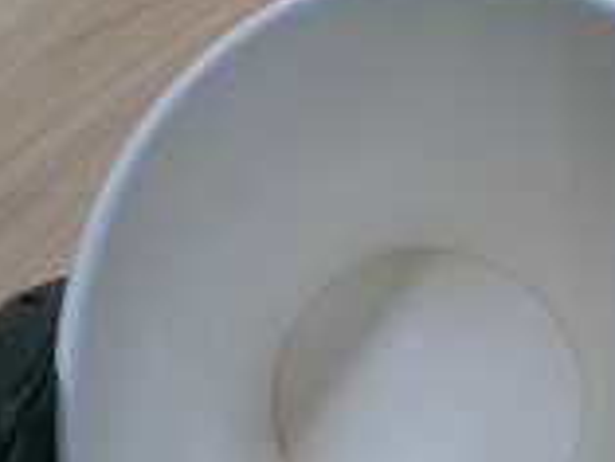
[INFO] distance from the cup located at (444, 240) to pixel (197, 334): 4.9 cm.
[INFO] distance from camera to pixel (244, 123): 9.2 cm.
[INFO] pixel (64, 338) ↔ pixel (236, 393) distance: 4.3 cm.
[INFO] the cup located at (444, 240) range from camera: 13.3 cm.
